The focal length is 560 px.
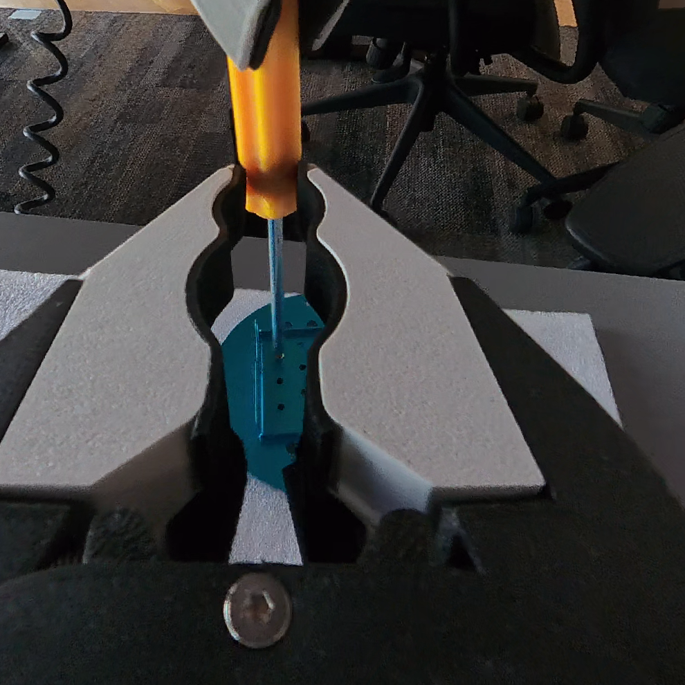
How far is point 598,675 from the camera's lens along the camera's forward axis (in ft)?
0.184

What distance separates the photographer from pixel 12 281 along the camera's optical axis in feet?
0.771

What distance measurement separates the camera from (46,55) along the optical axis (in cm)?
156.5

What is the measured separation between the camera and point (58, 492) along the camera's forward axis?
0.216 feet

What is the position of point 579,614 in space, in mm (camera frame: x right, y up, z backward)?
(21, -24, -63)

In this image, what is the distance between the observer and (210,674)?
0.052m

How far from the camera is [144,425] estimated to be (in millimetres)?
72

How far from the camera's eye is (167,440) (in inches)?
2.80

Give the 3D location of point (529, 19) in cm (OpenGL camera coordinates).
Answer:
(32.5, 57.1, -92.5)

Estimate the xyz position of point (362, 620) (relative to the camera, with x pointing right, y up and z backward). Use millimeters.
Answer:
(1, -23, -57)

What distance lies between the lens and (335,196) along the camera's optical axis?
0.114 metres

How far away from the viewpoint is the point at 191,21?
1714mm
